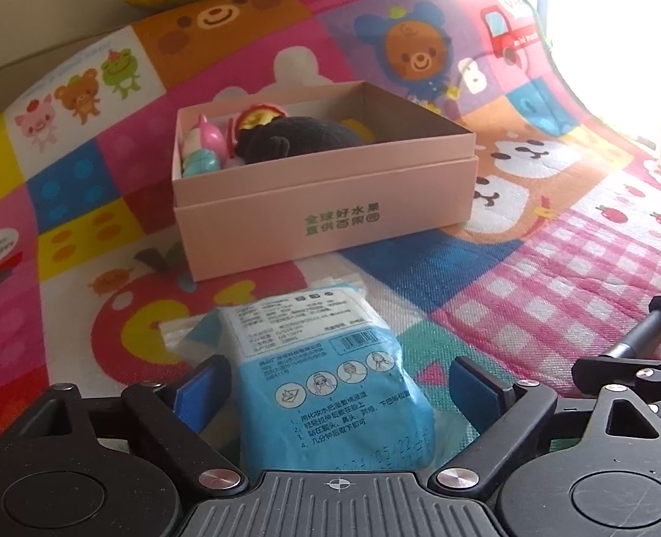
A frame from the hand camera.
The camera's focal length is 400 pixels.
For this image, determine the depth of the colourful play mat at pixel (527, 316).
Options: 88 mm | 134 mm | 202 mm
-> 202 mm
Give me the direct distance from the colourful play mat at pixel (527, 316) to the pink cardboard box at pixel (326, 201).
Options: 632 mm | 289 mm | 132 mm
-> 132 mm
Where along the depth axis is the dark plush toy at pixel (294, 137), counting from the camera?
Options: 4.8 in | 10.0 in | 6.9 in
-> 10.0 in
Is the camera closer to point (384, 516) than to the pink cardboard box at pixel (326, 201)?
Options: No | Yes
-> Yes
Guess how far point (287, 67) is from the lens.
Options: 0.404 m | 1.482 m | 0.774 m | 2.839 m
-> 0.404 m
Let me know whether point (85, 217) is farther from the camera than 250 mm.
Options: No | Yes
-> Yes
